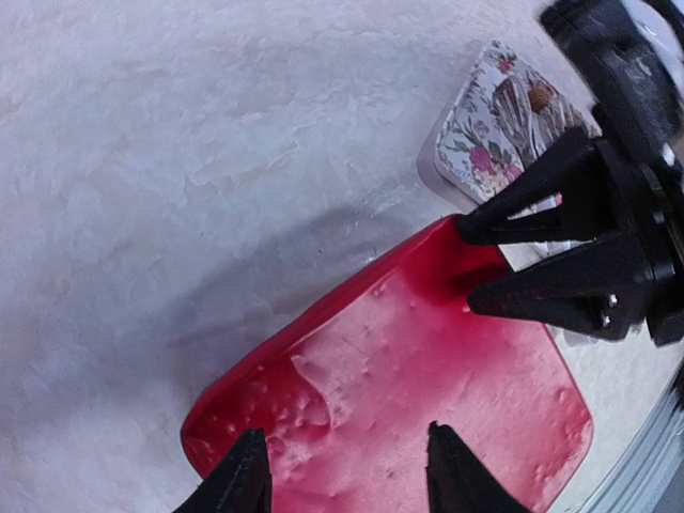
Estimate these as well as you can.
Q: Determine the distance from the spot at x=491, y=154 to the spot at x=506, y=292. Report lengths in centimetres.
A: approx. 19.7 centimetres
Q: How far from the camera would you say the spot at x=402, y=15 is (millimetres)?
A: approx. 325 millimetres
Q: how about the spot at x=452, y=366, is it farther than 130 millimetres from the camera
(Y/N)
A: Y
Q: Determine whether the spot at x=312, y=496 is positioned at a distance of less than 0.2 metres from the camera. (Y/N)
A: Y
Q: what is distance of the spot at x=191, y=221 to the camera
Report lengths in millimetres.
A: approx. 215 millimetres
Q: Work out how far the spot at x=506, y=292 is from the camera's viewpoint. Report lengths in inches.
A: approx. 5.7 inches
